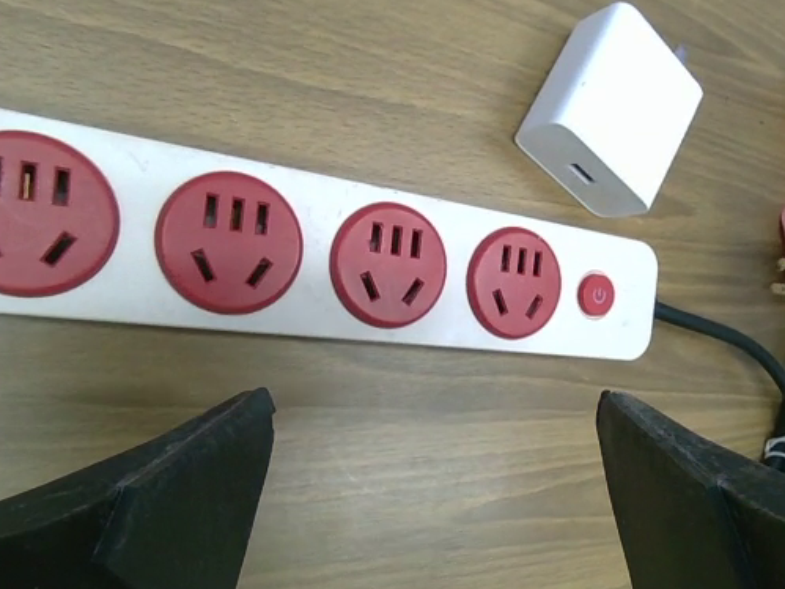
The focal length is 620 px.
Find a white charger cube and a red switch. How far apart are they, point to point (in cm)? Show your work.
White charger cube: pixel (609, 111), depth ≈ 21.7 cm
Red switch: pixel (597, 295), depth ≈ 22.0 cm
Gap across the image ≈ 6.5 cm
Depth gap = 22.0 − 21.7 = 0.3 cm
Straight-line distance = √(gap across the image² + depth gap²) = √(6.5² + 0.3²) = 6.5 cm
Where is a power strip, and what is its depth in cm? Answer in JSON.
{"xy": [301, 199], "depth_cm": 16.8}
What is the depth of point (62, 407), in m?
0.168
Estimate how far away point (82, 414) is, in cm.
17.0
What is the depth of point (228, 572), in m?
0.124
